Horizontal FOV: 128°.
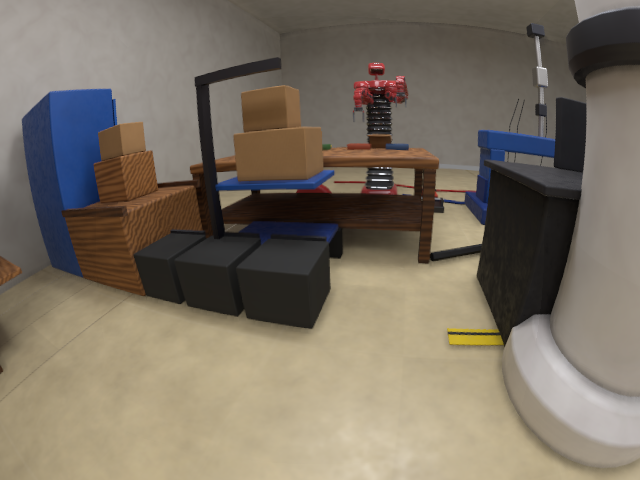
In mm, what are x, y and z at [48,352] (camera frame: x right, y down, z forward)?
(-1606, 665, 1047)

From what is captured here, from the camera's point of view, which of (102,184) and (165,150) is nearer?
(102,184)

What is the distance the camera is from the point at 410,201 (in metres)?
2.55

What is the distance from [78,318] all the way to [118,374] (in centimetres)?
77.6

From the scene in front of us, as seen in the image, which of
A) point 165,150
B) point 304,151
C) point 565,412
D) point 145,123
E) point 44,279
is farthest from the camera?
point 165,150

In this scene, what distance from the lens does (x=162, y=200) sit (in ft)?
5.95

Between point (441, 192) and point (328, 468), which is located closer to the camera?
point (328, 468)

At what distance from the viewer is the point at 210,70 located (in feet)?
15.55

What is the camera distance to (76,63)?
209.3 centimetres

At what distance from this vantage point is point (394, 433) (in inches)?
31.51

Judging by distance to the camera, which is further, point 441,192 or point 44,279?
point 441,192

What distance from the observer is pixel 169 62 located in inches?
144.04

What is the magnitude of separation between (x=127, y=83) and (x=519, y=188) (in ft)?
14.97

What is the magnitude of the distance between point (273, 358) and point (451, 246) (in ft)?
5.71

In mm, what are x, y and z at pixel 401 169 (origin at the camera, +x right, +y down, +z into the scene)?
(1976, -1709, 6594)

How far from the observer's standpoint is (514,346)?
91.4cm

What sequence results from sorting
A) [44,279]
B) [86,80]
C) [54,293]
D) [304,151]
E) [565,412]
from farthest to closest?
[86,80]
[44,279]
[54,293]
[304,151]
[565,412]

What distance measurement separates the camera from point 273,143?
5.058ft

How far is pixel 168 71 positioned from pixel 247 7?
3.37 m

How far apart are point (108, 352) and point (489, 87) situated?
9563 millimetres

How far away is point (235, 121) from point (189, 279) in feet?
17.78

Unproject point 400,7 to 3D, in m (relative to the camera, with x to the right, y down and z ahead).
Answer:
(2.077, -5.999, 5.453)

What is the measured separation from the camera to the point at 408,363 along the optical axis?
43.85 inches
